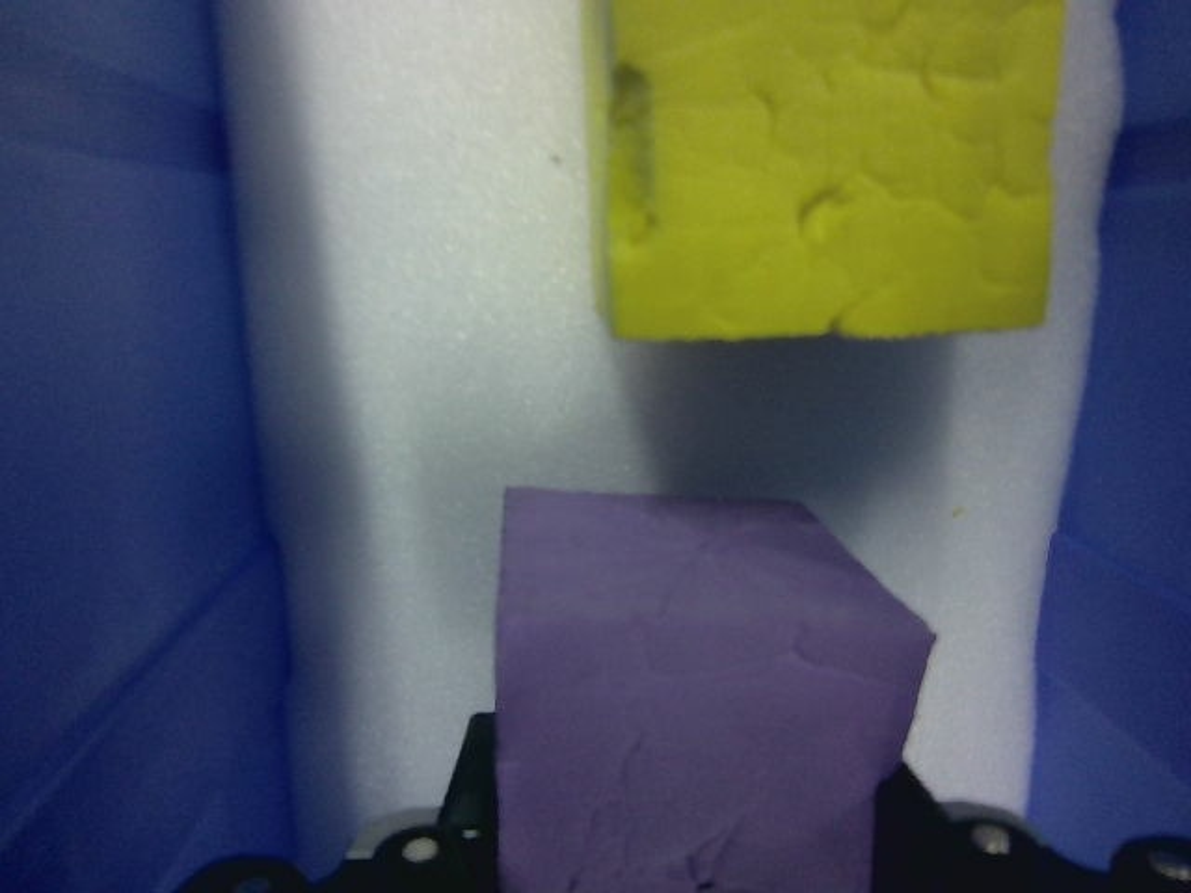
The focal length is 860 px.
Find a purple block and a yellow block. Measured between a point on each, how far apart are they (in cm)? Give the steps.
Purple block: pixel (700, 689), depth ≈ 12.2 cm
Yellow block: pixel (829, 168), depth ≈ 11.4 cm
Gap in the image plane ≈ 7.3 cm
Depth gap = 12.2 − 11.4 = 0.8 cm
Straight-line distance = √(gap in the image plane² + depth gap²) = √(7.3² + 0.8²) = 7.3 cm
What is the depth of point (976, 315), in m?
0.120
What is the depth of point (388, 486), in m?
0.180
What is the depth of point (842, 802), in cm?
12.0
